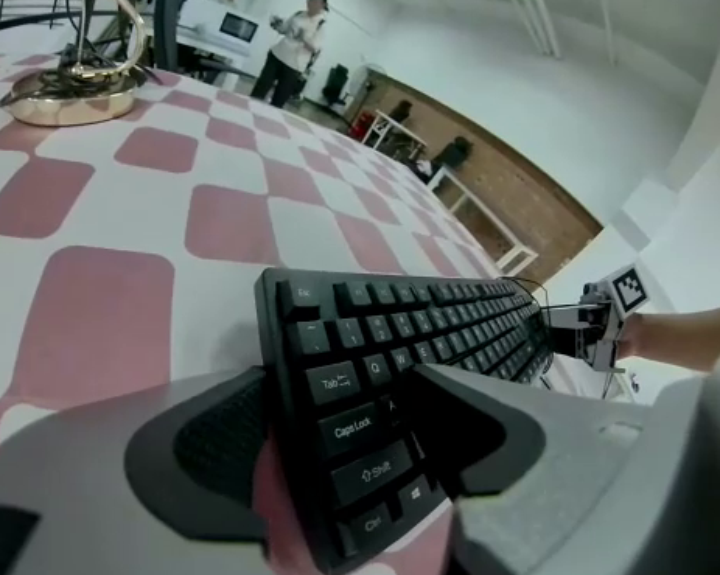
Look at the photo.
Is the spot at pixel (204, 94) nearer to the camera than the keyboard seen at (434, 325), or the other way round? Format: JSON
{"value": "keyboard seen at (434, 325)"}
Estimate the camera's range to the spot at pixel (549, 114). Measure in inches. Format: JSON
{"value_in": 75.1}
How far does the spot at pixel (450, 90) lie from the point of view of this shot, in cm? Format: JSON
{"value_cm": 276.0}
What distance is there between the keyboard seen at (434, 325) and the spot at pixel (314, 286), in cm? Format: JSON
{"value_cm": 7.8}
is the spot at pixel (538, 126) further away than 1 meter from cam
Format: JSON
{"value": true}
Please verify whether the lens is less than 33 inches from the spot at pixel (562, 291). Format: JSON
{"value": false}
